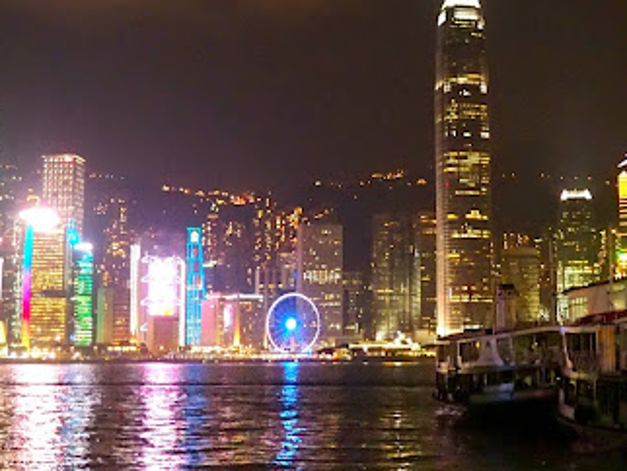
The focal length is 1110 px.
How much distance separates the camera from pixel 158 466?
171 ft

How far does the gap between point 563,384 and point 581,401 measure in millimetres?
7007

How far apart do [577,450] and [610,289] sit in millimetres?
25706

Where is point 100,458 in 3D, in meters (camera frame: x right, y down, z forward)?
(-10.53, 11.05, 56.45)

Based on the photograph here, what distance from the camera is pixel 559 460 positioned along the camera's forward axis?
51315 mm

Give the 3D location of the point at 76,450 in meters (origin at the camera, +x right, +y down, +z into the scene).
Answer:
(-12.56, 11.45, 60.69)

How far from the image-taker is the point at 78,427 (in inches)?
3109

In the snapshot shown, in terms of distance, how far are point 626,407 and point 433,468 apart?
10.6 meters

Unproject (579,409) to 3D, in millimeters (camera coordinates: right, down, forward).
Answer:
(14526, 9531, 60053)

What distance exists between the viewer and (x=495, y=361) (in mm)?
76805

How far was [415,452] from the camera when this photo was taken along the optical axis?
57.8 meters

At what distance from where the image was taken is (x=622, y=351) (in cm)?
5558

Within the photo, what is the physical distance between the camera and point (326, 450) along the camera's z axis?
59.5 meters

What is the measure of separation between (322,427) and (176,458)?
23.9 meters

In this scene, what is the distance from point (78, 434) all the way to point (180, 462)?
2019cm

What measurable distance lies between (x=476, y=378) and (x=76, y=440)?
28332 millimetres

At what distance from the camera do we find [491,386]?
7484cm

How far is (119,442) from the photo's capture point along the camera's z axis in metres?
66.3
